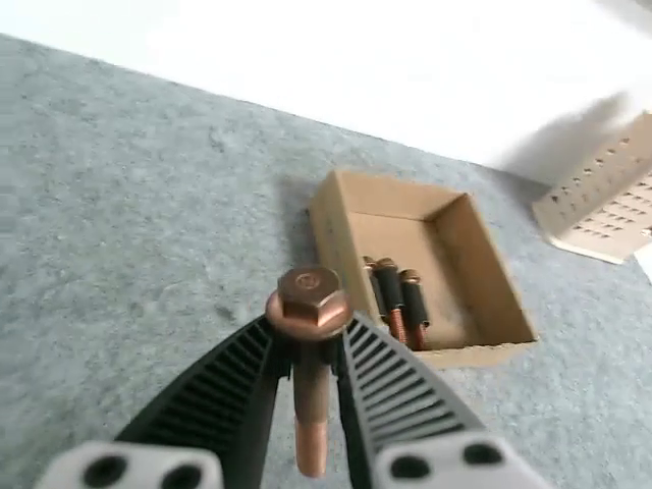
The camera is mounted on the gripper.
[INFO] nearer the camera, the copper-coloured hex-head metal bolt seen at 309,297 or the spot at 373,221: The copper-coloured hex-head metal bolt seen at 309,297.
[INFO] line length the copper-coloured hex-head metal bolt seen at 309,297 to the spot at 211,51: 14 inches.
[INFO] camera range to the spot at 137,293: 11 inches.
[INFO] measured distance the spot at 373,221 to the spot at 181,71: 9 inches.
